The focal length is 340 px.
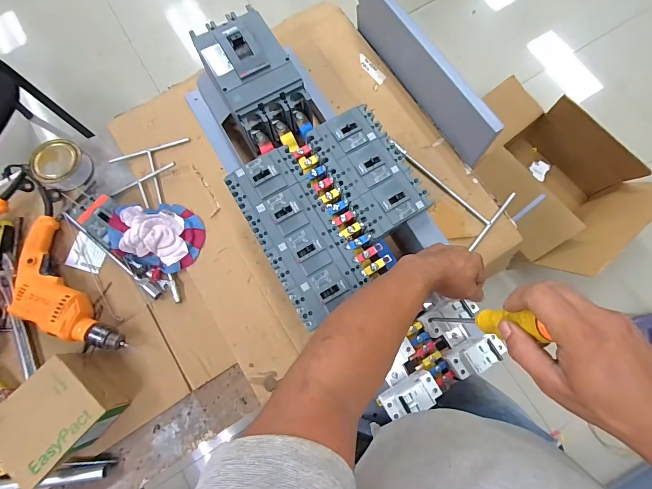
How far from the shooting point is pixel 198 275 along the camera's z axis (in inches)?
27.77

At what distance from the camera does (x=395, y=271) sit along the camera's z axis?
1.362 ft

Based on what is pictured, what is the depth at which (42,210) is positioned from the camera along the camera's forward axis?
0.740 metres

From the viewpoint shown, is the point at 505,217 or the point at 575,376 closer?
the point at 575,376

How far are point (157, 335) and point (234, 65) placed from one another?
53.7 centimetres

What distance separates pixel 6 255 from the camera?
27.58 inches

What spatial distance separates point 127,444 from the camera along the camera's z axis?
0.653 meters

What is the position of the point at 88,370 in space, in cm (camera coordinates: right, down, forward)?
(-44.4, 23.5, 63.4)

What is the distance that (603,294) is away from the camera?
56.94 inches

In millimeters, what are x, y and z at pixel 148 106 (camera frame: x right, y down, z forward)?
(-408, -317, 776)

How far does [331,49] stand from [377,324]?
0.731 m

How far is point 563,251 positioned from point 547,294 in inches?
41.51

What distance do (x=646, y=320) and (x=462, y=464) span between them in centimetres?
148.4

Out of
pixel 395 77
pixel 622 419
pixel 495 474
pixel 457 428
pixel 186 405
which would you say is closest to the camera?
pixel 622 419

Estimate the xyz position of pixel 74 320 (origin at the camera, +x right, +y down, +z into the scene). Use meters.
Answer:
(-0.481, 0.145, 0.645)

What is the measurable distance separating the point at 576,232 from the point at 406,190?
863 mm

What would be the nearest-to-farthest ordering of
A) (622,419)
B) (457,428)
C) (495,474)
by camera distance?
(622,419) < (495,474) < (457,428)

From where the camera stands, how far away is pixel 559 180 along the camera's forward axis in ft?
4.690

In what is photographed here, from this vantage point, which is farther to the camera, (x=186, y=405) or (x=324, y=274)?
(x=186, y=405)

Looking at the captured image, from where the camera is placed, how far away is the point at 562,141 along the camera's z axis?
4.268 feet

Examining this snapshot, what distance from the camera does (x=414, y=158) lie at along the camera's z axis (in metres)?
0.758

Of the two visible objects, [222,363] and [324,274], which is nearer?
[324,274]

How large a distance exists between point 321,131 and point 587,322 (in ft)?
1.567
